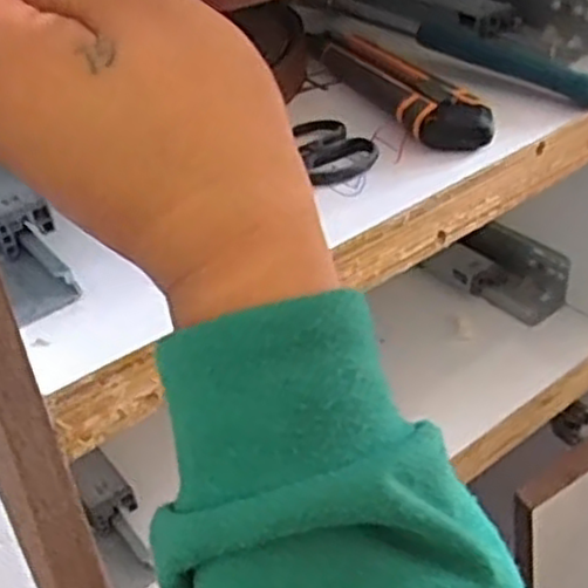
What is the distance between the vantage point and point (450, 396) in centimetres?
62.9

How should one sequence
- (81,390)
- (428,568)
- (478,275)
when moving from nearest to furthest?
(428,568)
(81,390)
(478,275)

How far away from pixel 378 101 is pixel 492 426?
0.797 ft

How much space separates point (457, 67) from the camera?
54.9 cm

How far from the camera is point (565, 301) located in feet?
2.307

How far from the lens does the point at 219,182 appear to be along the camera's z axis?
0.215 metres

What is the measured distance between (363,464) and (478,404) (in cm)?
43.4

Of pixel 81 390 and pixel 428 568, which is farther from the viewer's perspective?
pixel 81 390

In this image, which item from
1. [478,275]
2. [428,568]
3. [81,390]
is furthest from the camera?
[478,275]

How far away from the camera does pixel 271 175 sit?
22.2 centimetres

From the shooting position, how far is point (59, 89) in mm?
209

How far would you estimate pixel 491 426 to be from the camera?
23.81 inches

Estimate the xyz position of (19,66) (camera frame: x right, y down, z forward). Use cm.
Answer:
(-6.9, -5.8, 20.9)

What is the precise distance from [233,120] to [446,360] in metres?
0.463

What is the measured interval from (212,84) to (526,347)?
1.642ft

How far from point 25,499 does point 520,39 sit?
1.394ft

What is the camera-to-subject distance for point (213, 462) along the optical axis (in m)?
0.219

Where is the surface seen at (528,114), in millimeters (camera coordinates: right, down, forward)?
(141, -109, 506)

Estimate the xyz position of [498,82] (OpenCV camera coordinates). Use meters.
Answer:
(0.129, -0.135, 0.532)

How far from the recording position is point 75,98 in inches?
8.22

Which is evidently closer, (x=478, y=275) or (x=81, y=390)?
(x=81, y=390)

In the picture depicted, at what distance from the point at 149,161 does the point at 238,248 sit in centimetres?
3.2
